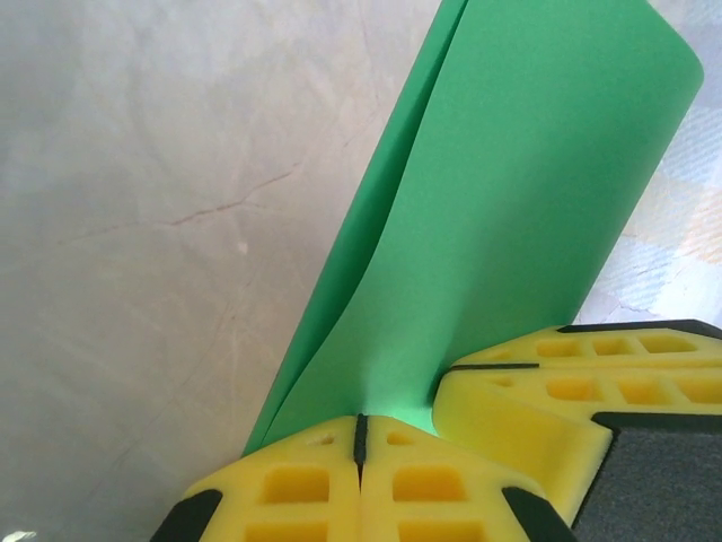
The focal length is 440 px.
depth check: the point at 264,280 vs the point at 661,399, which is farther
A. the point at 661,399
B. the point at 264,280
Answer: A. the point at 661,399
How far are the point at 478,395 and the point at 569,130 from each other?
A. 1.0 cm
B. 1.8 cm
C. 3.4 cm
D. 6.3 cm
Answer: D. 6.3 cm
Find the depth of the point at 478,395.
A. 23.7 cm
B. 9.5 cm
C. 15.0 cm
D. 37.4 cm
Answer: B. 9.5 cm
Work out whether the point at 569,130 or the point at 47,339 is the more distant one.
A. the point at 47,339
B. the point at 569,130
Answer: B. the point at 569,130
